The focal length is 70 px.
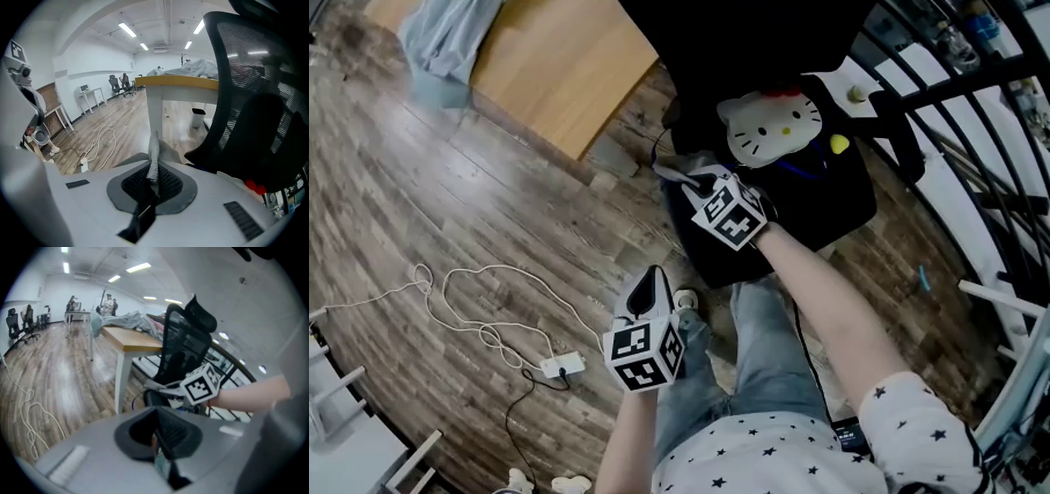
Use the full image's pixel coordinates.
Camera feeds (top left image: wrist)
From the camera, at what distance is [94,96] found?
7.688ft

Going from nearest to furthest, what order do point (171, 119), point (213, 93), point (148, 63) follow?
point (213, 93) < point (171, 119) < point (148, 63)

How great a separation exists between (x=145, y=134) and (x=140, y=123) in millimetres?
362

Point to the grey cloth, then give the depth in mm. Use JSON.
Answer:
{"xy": [153, 156], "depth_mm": 101}

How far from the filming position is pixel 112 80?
2.85 meters

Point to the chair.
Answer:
(250, 96)

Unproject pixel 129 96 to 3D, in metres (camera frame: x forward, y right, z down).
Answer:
(3.378, -1.254, -1.379)

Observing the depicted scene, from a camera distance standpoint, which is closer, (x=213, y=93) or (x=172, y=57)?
(x=213, y=93)

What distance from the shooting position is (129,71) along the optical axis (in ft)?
14.26

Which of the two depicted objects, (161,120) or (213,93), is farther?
(161,120)

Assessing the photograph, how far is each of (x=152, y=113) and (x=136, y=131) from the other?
3.295 feet

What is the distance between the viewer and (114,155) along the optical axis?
31.72 inches

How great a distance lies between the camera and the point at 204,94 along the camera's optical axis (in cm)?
16.7

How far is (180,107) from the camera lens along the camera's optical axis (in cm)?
190.7

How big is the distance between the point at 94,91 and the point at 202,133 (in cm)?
376.4

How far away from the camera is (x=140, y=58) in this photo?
4159 mm

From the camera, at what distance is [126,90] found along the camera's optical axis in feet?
10.77

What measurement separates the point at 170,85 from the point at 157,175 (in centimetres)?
20.0

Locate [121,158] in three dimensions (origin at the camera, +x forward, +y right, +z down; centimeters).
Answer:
(77.6, -40.6, 41.4)
